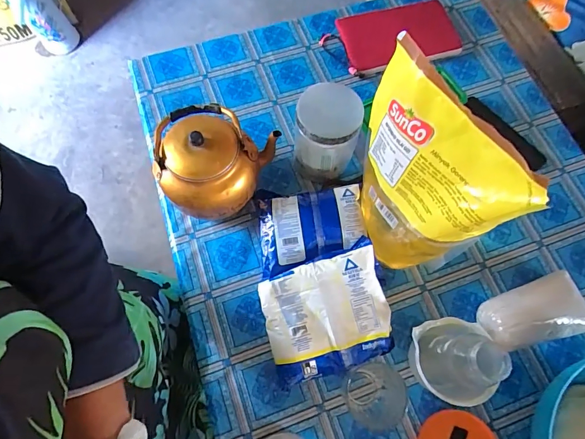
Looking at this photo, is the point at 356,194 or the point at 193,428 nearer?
the point at 356,194

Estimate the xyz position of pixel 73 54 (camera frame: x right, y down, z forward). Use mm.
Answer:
(-890, -672, 1529)

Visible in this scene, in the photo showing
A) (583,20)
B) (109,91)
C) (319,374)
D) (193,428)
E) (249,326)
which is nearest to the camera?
(319,374)

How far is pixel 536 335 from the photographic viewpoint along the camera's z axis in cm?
48.2

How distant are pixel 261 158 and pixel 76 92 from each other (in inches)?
49.43

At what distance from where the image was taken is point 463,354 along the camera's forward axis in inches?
15.69

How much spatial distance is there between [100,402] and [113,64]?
5.026 feet

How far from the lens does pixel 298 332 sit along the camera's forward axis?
0.484 metres

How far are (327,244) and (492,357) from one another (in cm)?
24.1

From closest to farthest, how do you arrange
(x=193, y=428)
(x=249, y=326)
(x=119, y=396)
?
(x=119, y=396) → (x=249, y=326) → (x=193, y=428)

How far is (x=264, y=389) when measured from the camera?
0.498m

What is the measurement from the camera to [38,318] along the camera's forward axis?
8.84 inches

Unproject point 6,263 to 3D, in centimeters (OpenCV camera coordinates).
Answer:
(-19.5, 3.0, 25.6)

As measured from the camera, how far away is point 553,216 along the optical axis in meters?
0.582

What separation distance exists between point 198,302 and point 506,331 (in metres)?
0.409

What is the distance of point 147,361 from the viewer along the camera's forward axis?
0.438 m

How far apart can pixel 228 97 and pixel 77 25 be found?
1.334 metres

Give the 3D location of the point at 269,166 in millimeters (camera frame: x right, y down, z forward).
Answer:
(-37, -86, 610)

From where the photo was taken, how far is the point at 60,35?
147.7 cm

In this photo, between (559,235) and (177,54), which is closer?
(559,235)

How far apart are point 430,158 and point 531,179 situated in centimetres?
10.2

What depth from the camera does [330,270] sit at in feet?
1.624
